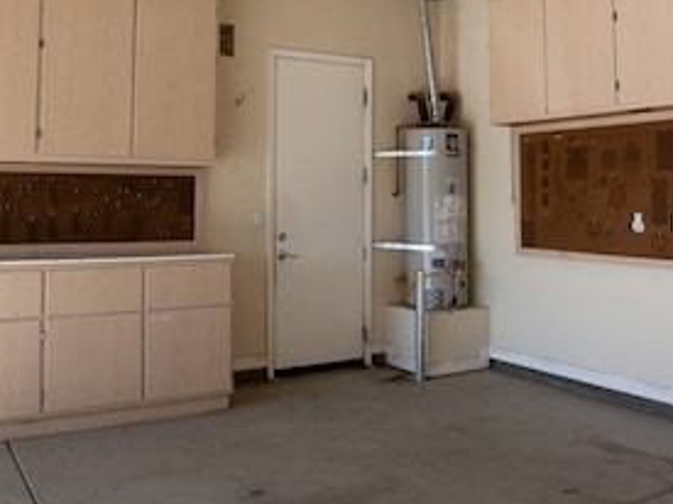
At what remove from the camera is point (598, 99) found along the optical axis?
449 centimetres

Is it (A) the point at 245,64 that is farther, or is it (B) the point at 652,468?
(A) the point at 245,64

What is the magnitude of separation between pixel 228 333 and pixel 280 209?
3.83 feet

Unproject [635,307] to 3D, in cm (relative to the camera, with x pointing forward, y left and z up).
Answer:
(475, -187, -32)

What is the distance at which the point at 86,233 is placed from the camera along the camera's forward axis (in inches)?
186

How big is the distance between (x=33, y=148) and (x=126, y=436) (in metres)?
1.71

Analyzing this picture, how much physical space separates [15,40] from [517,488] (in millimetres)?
3559

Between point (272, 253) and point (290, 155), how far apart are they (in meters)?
0.73

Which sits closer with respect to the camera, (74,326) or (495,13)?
(74,326)

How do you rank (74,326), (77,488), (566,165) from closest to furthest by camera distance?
(77,488) < (74,326) < (566,165)

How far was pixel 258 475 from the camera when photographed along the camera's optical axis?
3.63 metres

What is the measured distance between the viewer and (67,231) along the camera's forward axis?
4667 mm

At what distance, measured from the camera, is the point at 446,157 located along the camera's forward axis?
561 centimetres

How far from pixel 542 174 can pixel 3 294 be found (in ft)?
11.6

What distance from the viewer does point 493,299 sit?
19.0 ft

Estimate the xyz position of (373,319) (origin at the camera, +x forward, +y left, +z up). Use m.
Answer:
(5.88, -0.28, -0.49)

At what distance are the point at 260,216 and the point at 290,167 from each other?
1.41ft

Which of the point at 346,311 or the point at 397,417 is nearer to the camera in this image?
the point at 397,417

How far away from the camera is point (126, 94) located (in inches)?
177

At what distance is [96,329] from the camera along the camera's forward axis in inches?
168

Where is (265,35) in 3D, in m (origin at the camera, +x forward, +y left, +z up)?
(5.31, 0.52, 1.60)

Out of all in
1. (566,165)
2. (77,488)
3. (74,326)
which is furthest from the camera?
(566,165)

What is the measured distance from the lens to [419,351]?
5480mm
